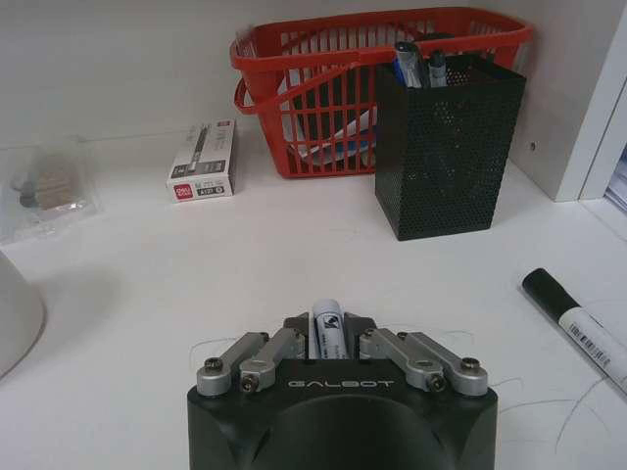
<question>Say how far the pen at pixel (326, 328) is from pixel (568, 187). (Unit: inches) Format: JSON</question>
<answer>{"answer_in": 9.2}</answer>
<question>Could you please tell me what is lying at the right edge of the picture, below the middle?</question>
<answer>A black and white marker</answer>
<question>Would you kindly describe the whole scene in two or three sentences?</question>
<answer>A black and silver gripper reaches in from the bottom of the view, holding a white cylindrical object between its fingers. On the white surface ahead are a small white and red box, a red plastic basket and a black mesh holder with pens in it. A black and white marker lies on the right, and a clear plastic bag sits on the left.</answer>
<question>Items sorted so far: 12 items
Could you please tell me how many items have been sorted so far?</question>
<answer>12 items</answer>
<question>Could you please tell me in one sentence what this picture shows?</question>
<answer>A robot gripper is holding a white, marker-like object over a white surface, with a basket, a mesh holder, a small box and a marker around it.</answer>
